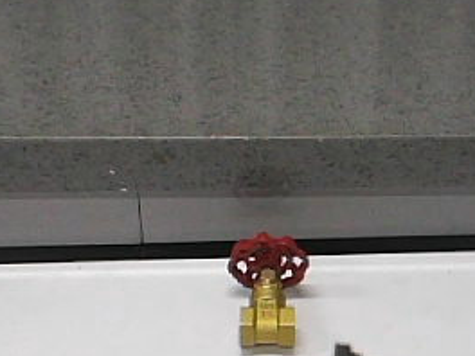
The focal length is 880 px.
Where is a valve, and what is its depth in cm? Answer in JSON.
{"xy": [267, 263], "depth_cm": 56.3}
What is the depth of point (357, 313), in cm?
57.0
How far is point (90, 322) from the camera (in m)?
0.555
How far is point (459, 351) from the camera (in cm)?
53.9
